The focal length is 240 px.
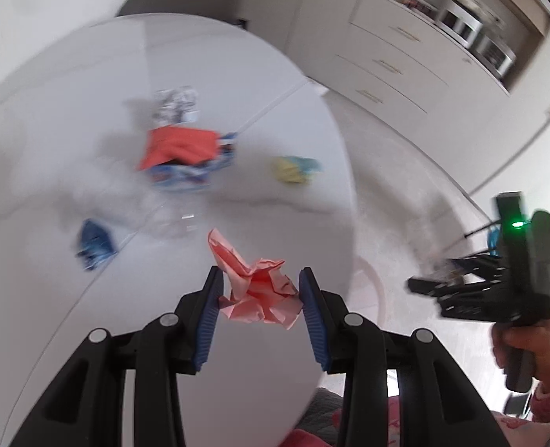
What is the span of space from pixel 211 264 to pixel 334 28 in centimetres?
180.6

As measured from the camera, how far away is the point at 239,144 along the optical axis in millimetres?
296

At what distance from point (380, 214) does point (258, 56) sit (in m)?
1.110

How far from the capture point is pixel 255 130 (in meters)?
0.312

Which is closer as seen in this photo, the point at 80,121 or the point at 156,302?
the point at 156,302

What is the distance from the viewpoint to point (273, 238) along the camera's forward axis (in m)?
0.252

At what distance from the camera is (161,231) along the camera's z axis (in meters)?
0.226

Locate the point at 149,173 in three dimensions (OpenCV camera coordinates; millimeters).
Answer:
(-121, -49, 208)

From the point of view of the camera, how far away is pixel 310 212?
0.907 ft

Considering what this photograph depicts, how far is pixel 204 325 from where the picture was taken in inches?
3.10

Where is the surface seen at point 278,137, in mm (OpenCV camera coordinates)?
(6, -116, 316)

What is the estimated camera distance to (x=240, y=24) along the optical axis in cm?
152.7

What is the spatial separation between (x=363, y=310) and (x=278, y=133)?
1.514 feet

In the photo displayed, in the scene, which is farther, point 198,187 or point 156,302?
point 198,187

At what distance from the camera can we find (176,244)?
0.224 meters

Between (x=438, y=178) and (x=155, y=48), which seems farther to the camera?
(x=438, y=178)

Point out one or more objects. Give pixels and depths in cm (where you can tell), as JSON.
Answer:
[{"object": "white round table", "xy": [49, 237]}, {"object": "red-topped blue box", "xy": [186, 155], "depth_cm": 19.0}]

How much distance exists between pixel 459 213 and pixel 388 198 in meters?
0.816
